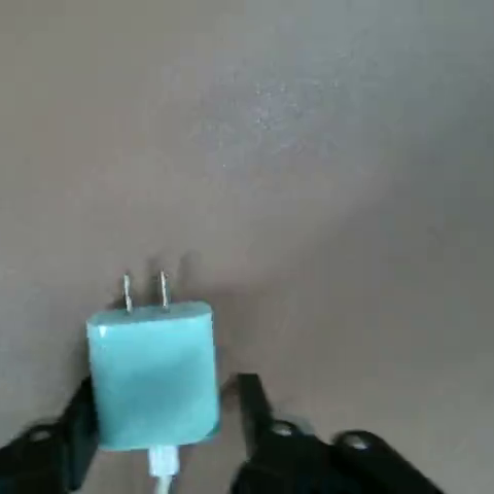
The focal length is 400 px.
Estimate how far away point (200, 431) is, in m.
0.130
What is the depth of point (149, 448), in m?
0.131
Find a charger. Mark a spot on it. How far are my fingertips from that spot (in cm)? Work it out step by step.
Where the fingertips would meet: pixel (176, 388), depth ≈ 15.6 cm
Charger: pixel (151, 352), depth ≈ 12.8 cm
Forward = object depth - fingertip depth = 12.8 - 15.6 = -2.8 cm
Right of the fingertips ≈ -0.6 cm
Down from the fingertips ≈ -2.1 cm
Distance = √(forward² + right² + down²) = √((-2.8)² + (-0.6)² + (-2.1)²) = 3.6 cm
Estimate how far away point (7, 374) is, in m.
0.155
